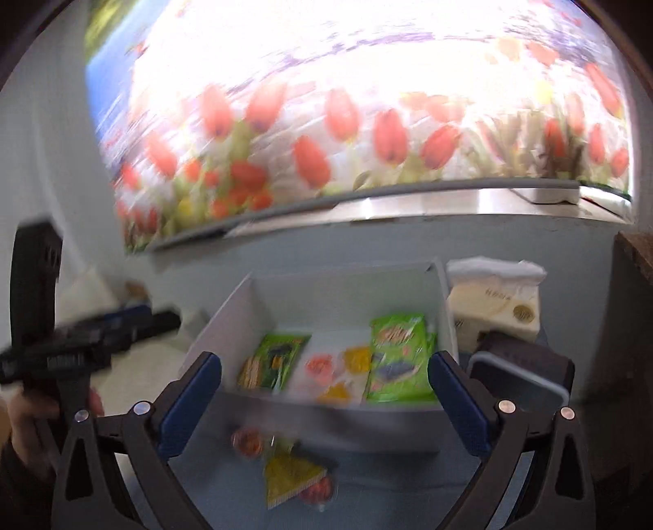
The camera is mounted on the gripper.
Estimate the camera's range to point x=154, y=208. I need it in centimetres.
55.7 centimetres
How much farther away does point x=356, y=383 sit than the tissue pack located at x=496, y=306? I need it in centimetres.
5.8 centimetres
Can you tell me whether point x=282, y=422 or point x=372, y=235 is closer to the camera?
Point x=282, y=422
Point x=388, y=176 and point x=500, y=277: which one is nearer to the camera?
Point x=500, y=277
Can you estimate how far point x=356, y=383 is from the tissue pack located at x=496, y=306? I need it in centimetres.
20.9 centimetres
Please verify whether the lens is less than 10 centimetres from point x=268, y=435.
Nope
